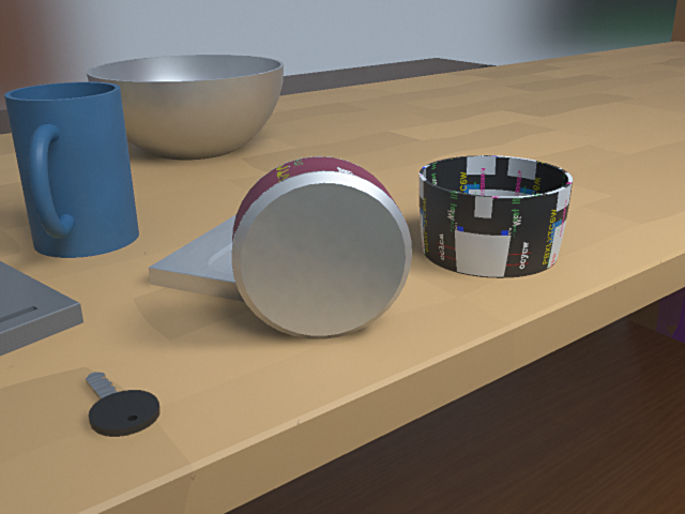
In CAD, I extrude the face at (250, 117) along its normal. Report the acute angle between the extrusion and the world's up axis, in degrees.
62 degrees
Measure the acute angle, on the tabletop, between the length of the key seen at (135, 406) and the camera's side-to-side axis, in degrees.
34 degrees
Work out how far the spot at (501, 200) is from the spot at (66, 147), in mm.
256 millimeters
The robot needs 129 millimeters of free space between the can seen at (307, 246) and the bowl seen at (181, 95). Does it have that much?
yes
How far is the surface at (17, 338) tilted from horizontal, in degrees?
90 degrees
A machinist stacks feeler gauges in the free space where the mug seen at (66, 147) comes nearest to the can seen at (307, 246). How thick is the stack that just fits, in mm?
123 millimeters
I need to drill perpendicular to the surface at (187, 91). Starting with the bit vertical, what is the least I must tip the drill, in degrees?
84 degrees
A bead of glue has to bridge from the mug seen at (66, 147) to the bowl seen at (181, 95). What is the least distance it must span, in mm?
119 millimeters
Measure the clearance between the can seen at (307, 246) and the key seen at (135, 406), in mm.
61 millimeters
